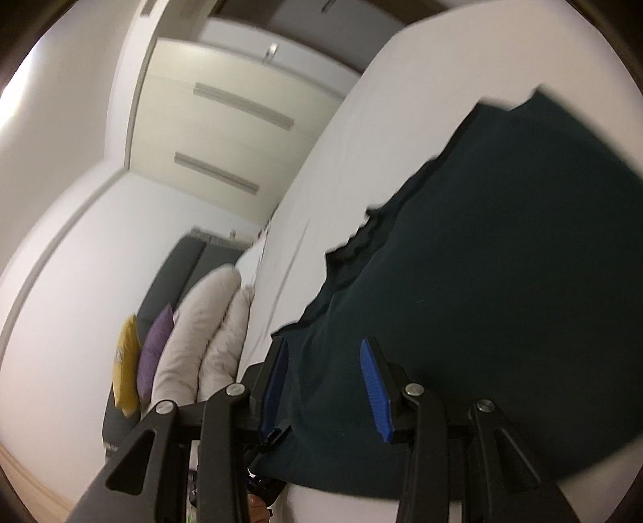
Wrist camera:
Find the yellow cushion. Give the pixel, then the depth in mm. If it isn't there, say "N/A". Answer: <127, 362>, 771 mm
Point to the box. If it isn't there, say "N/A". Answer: N/A
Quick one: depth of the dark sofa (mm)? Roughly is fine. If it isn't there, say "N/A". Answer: 1816
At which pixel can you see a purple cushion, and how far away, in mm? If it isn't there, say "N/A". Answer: <155, 354>, 830 mm
